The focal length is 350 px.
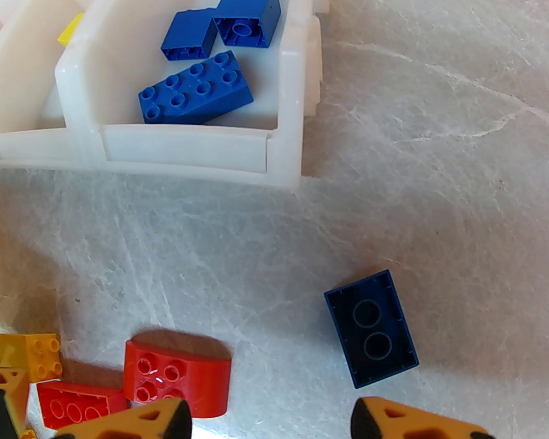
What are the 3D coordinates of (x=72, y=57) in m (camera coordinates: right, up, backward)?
(-0.104, 0.085, -0.143)

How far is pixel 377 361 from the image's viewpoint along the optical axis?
0.479ft

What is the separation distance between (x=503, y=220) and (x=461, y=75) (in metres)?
0.099

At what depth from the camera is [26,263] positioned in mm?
212

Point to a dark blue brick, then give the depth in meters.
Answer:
(371, 330), 0.150 meters

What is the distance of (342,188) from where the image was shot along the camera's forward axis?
7.38 inches

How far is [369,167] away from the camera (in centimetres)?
18.8

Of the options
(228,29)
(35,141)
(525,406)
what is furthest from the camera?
(228,29)

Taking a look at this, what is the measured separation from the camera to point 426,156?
0.184 m

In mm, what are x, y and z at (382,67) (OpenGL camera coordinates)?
(69, 97, -201)

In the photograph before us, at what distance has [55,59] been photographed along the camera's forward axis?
23.7cm

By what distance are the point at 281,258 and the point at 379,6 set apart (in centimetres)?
19.6

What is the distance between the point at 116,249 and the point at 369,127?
16.8cm

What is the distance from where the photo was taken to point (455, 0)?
0.208 meters

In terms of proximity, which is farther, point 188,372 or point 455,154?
point 455,154

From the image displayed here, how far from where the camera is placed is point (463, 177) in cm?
17.8

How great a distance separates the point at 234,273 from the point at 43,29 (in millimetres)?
261

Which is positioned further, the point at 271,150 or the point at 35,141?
the point at 35,141
